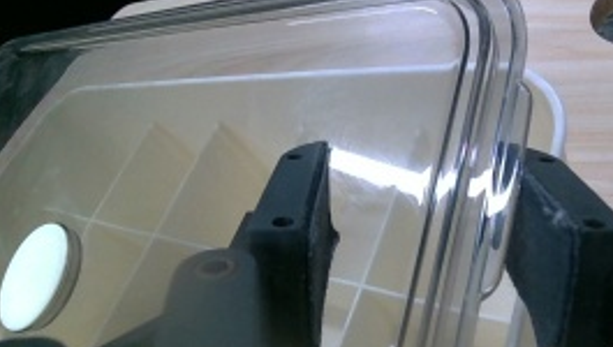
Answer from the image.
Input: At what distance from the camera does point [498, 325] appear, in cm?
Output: ~15.4 centimeters
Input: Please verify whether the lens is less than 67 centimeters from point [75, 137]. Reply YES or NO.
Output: YES
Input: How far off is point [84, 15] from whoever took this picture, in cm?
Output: ~109.1 centimeters
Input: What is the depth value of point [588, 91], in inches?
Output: ~8.2 inches
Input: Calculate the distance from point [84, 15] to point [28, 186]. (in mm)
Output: ~926 millimeters
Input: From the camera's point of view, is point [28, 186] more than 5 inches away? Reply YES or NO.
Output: YES
